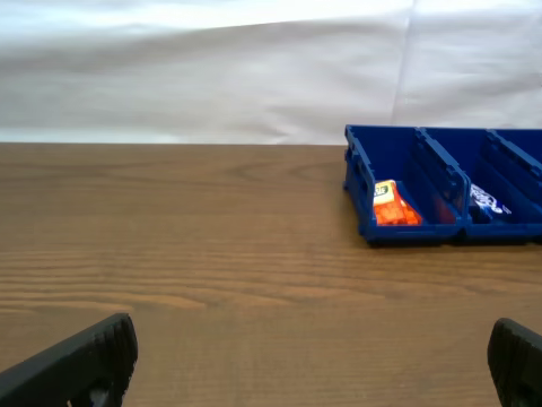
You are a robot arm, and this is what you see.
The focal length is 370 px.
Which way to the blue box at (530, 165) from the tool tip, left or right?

The answer is right.

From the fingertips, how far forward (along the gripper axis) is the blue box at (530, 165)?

I'd say 12.3 inches.

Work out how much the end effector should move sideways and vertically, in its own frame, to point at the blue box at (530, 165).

Go 8.8 inches right and 2.5 inches down.

